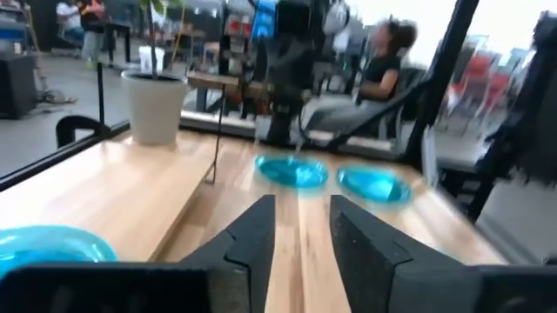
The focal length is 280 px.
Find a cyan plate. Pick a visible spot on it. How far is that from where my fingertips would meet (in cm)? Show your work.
Where the fingertips would meet: at (306, 208), depth ≈ 11.0 cm
Cyan plate: at (372, 183), depth ≈ 59.8 cm
Forward = object depth − fingertip depth = 59.8 − 11.0 = 48.8 cm
Right of the fingertips ≈ 18.5 cm
Down from the fingertips ≈ 3.1 cm
Distance = √(forward² + right² + down²) = √(48.8² + 18.5² + 3.1²) = 52.3 cm
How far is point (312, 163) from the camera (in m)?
0.65
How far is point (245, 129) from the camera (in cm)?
77.6
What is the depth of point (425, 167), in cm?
68.5
